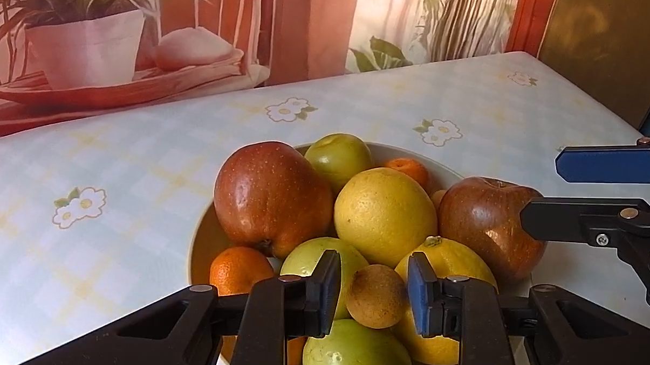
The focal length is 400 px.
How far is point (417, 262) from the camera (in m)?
0.14
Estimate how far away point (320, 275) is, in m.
0.12
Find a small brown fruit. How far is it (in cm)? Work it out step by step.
Location: (377, 296)
Opposite edges: (369, 327), (388, 267)
Apparent size = sqrt((388 - 369)**2 + (327 - 267)**2) = 63 px
True size ~ 2.6 cm
Depth = focal length * true size / apparent size = 400 * 2.6 / 63 = 16.5 cm
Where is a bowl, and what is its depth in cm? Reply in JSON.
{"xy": [202, 241], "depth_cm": 20.0}
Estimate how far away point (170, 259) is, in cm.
21.7
